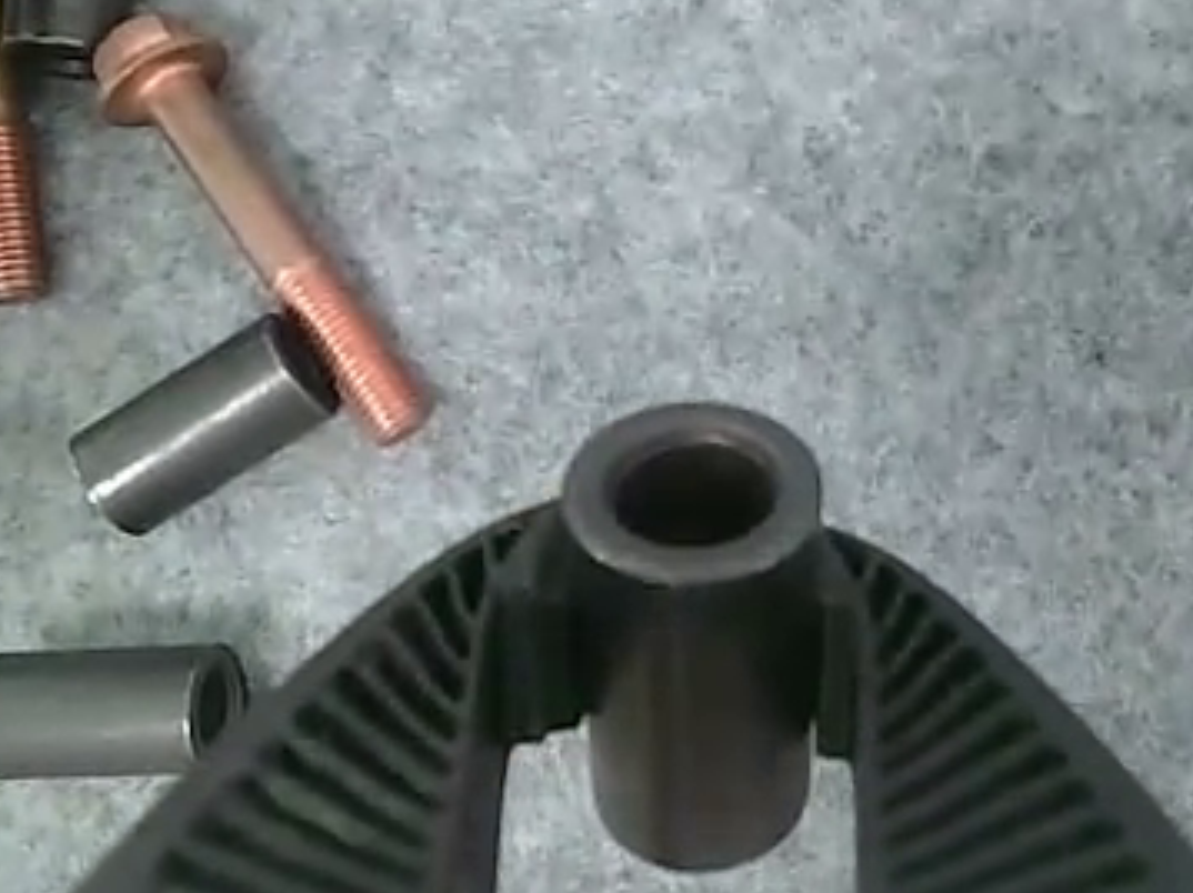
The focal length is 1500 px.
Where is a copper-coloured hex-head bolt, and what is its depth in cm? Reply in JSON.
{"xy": [161, 71], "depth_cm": 22.8}
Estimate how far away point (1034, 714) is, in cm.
10.4
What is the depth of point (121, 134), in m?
0.24
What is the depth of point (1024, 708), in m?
0.10
